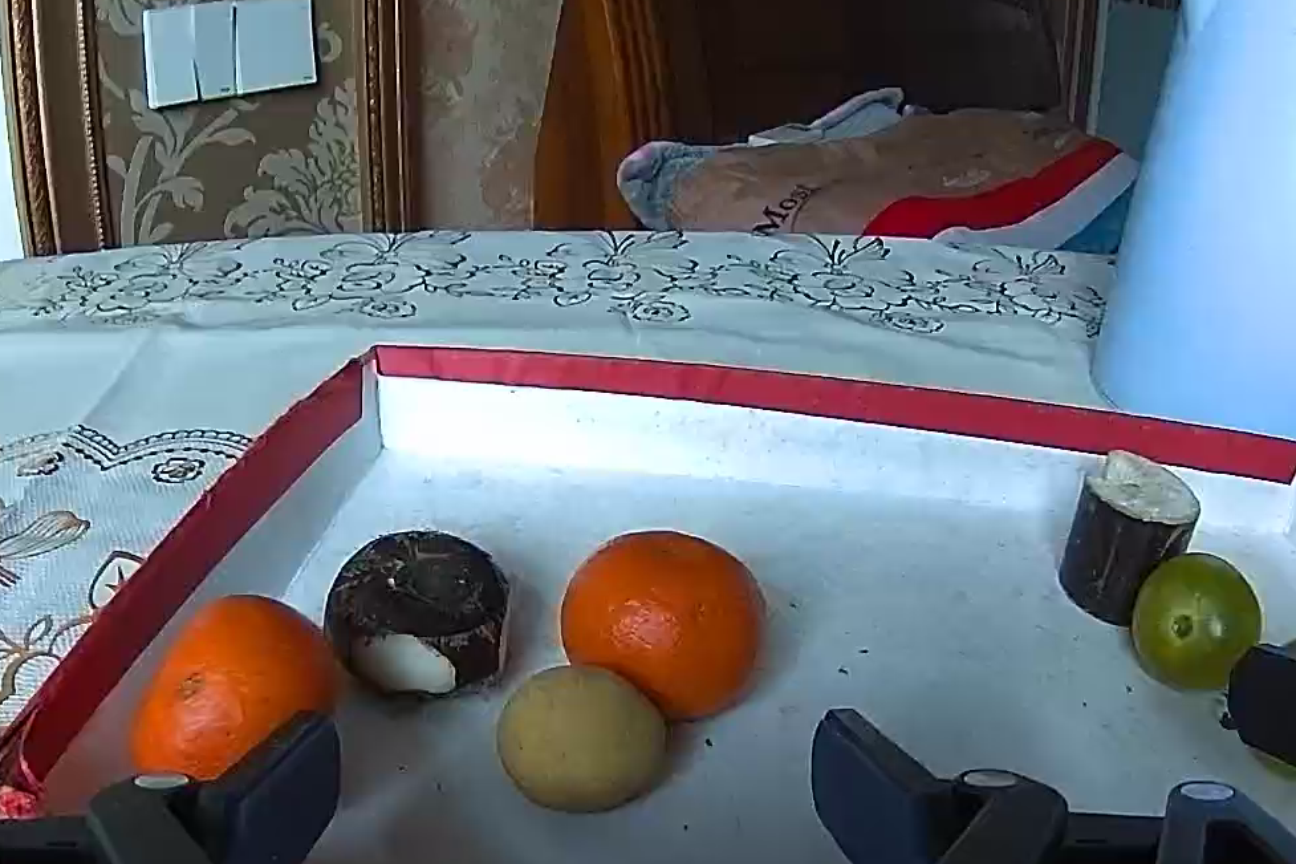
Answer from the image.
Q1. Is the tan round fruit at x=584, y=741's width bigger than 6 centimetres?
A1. No

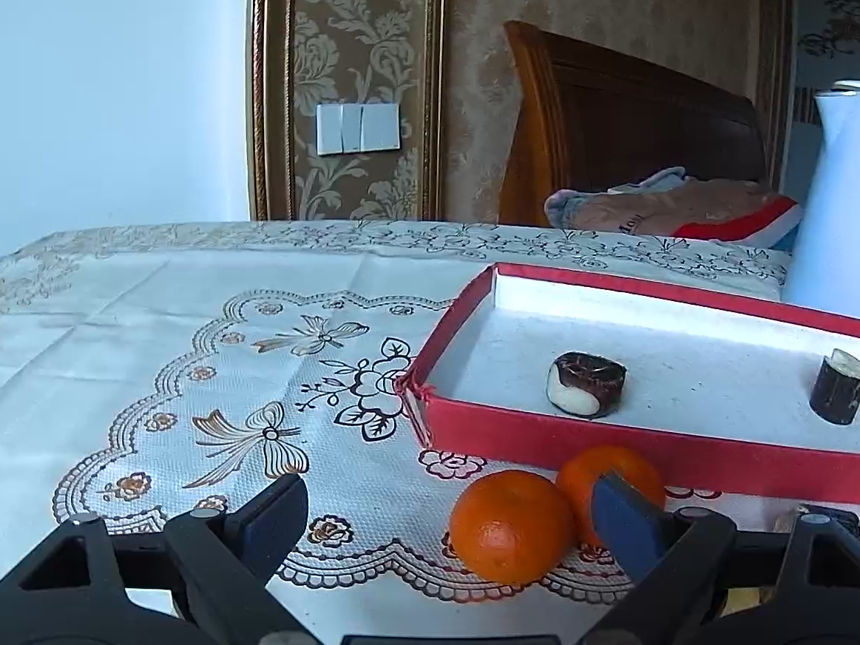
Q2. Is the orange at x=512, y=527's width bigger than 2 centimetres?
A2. Yes

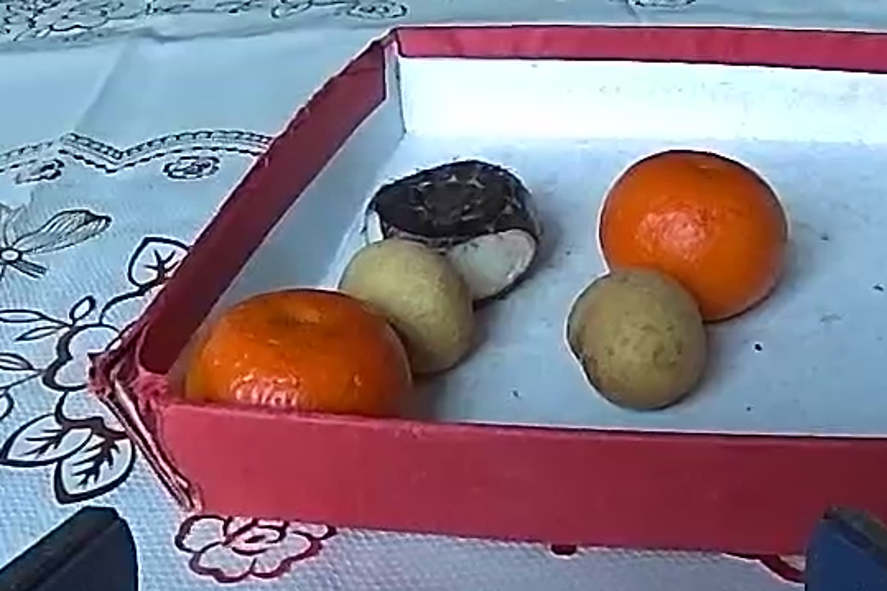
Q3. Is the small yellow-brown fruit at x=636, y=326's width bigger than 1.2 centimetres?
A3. Yes

